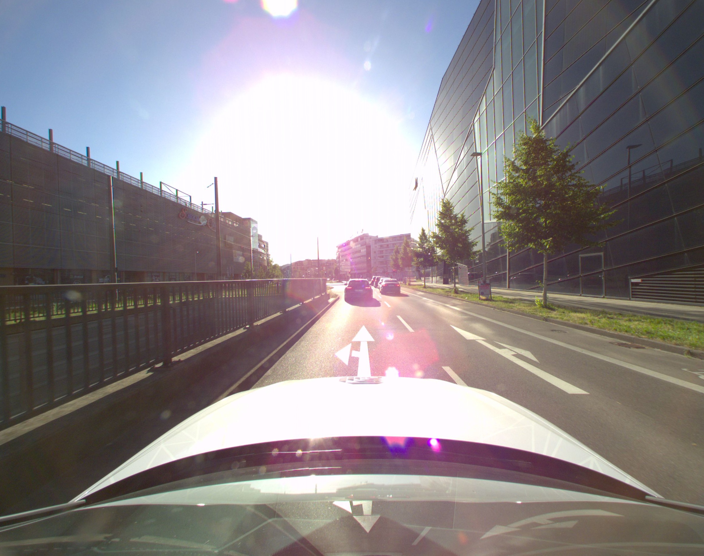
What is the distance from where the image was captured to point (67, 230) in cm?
4160

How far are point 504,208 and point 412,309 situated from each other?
576cm

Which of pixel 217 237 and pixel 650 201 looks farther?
pixel 217 237

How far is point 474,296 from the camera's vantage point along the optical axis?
1749 cm

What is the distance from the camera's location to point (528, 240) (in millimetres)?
10959

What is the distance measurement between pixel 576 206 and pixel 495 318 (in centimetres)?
468

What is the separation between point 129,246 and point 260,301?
208 feet

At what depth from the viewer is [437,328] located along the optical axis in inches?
310

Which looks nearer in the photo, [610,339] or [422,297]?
[610,339]

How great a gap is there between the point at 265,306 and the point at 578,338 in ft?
25.3

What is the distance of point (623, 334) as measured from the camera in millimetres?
6366

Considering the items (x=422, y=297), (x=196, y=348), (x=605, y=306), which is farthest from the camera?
(x=422, y=297)

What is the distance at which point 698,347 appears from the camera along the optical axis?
506cm

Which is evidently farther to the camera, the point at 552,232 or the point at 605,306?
the point at 605,306

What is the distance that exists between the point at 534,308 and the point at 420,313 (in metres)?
4.63

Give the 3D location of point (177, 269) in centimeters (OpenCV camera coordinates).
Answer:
(-4453, -175, 6534)

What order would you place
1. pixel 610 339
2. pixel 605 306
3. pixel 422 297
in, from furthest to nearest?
pixel 422 297 > pixel 605 306 > pixel 610 339

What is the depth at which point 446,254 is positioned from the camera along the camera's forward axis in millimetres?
19955

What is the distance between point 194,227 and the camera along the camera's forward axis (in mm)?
72242

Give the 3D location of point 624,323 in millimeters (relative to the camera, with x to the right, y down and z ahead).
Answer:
(7485, 1307, 7380)

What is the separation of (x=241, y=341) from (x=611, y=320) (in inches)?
399

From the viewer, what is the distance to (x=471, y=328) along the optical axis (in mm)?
7869

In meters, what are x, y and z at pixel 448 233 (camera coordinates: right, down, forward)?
(6.88, -3.19, 19.79)
